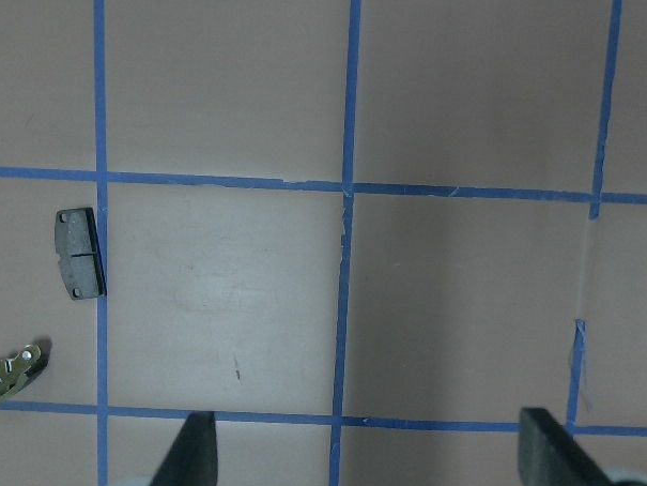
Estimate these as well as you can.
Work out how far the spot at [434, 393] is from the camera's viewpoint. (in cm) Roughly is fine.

51 cm.

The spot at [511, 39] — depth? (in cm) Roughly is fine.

46 cm.

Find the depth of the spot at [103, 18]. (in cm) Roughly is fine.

46 cm.

